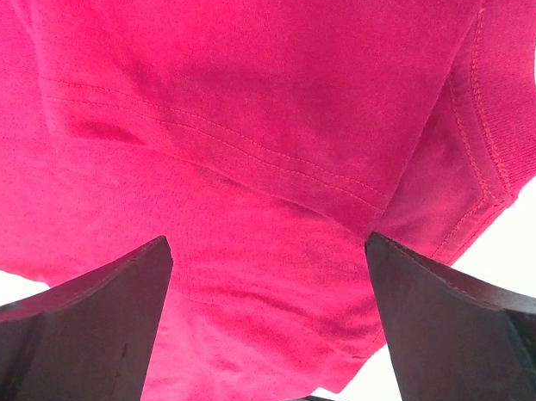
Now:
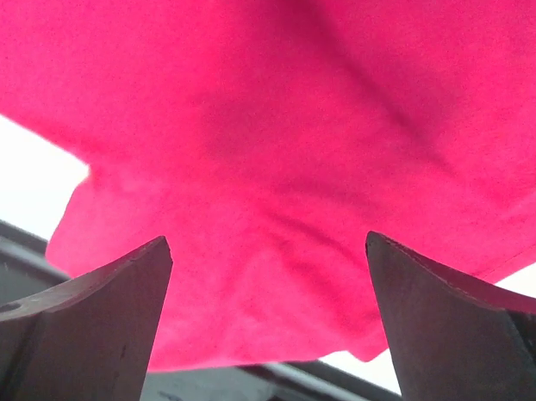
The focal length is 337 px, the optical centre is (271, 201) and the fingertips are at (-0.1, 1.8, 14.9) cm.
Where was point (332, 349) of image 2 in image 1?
[310, 387]
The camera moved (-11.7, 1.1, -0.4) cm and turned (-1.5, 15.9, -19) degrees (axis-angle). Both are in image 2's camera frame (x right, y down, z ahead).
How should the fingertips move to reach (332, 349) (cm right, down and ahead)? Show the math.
In image 1: (310, 387)
Lens distortion: small
Without the rotation = (310, 387) rotated by (1.5, -15.9, 19) degrees = (155, 368)
Parallax in x = 155 − 332 = -177 px
Pixels from centre = 155 − 271 = -116 px
Depth = (focal length × move right − pixels from centre × move ahead) / parallax = (337 × (-11.7) − (-116) × (-0.4)) / (-177) = (-3942.9 − 46.4) / (-177) = -3989.3 / (-177) = 22.5 cm
Right of the camera = (x − centre x) × depth / focal length = (332 − 271) × 22.5 / 337 = 4.1 cm
Down from the camera = (y − centre y) × depth / focal length = (349 − 201) × 22.5 / 337 = 9.9 cm
Offset = (right, down, depth) − fingertips = (4.1, 9.9, 22.5) − (-0.1, 1.8, 14.9) = (4.2, 8.1, 7.6) cm
Between the fingers? no
